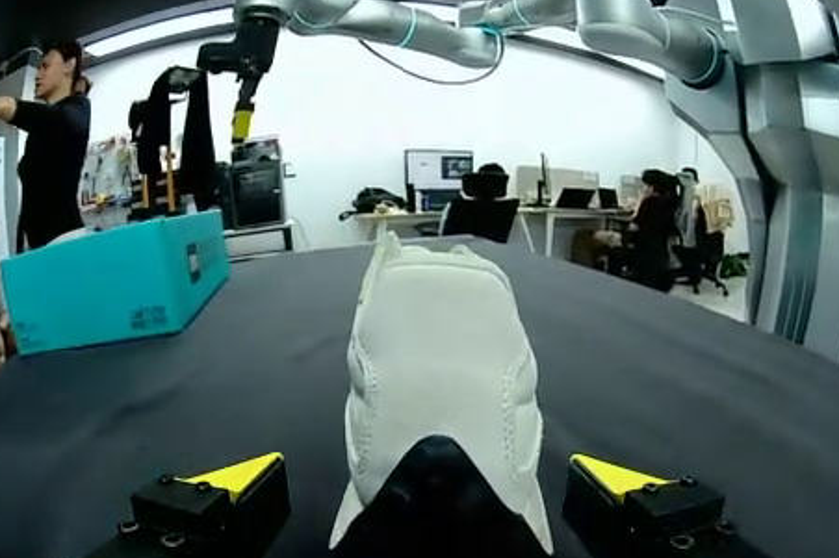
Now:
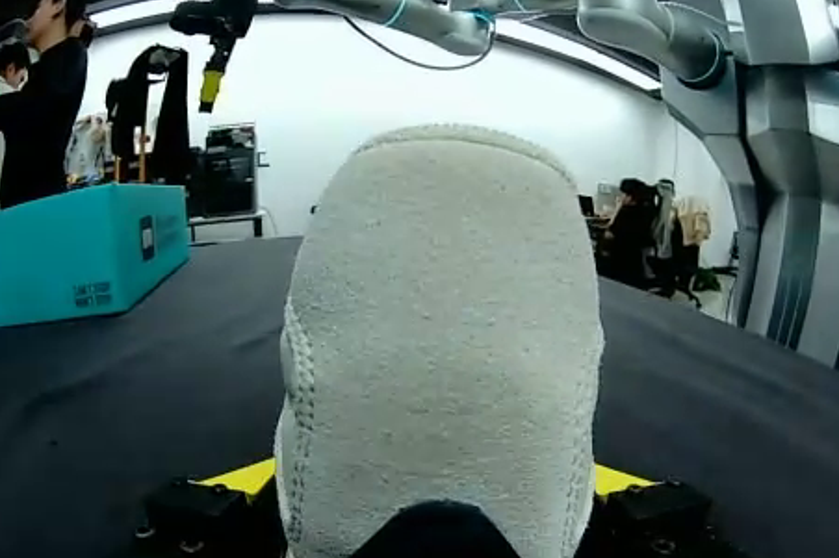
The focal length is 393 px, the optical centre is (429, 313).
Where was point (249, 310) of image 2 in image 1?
[298, 323]
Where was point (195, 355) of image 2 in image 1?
[255, 366]
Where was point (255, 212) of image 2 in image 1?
[284, 222]
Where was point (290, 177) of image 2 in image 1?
[317, 187]
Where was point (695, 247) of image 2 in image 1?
[719, 234]
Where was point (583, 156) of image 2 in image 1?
[604, 148]
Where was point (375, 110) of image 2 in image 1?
[396, 115]
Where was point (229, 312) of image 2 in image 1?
[278, 327]
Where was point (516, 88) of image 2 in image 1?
[533, 85]
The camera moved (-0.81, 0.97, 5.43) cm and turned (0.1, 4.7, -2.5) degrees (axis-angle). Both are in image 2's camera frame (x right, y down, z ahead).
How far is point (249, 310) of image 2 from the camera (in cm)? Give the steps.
In image 1: (298, 323)
Lens distortion: too large to triangulate
Depth by eye ~ 35.4 cm
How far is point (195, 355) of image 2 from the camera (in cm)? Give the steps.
In image 1: (255, 366)
Lens distortion: too large to triangulate
Depth by eye ~ 25.1 cm
